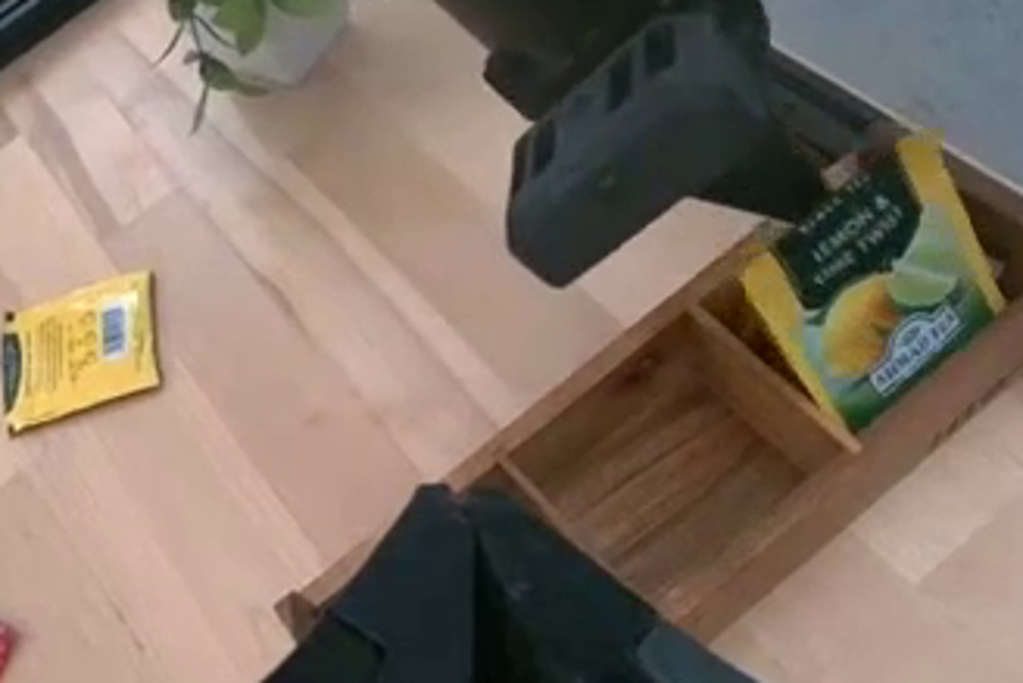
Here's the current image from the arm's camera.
The dark label at (846, 244): how long?
A. 13 millimeters B. 25 millimeters C. 46 millimeters D. 7 millimeters
C. 46 millimeters
Quick check: width of the dark label at (846, 244)?
A. 15 millimeters B. 25 millimeters
B. 25 millimeters
Can you tell me whether the yellow tea sachet at (82, 338) or the dark label at (846, 244) is closer to the camera?
A. the dark label B. the yellow tea sachet
A. the dark label
